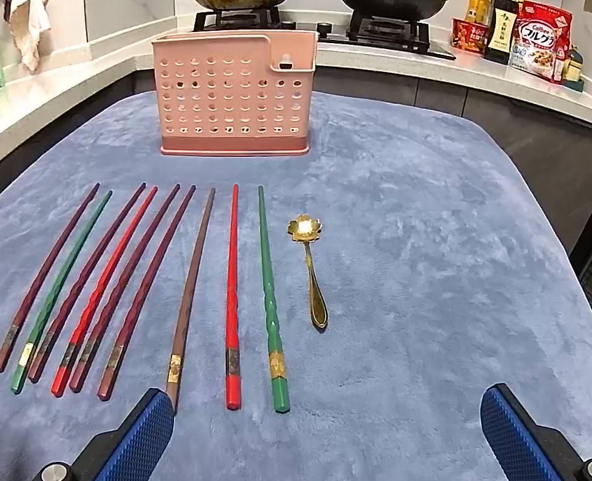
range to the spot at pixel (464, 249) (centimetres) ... 32.3
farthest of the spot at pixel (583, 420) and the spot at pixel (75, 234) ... spot at pixel (75, 234)
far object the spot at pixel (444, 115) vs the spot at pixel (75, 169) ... spot at pixel (444, 115)
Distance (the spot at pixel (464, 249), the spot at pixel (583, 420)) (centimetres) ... 18.5
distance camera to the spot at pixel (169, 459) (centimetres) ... 17.5
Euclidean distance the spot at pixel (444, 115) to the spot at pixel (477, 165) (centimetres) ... 21.2
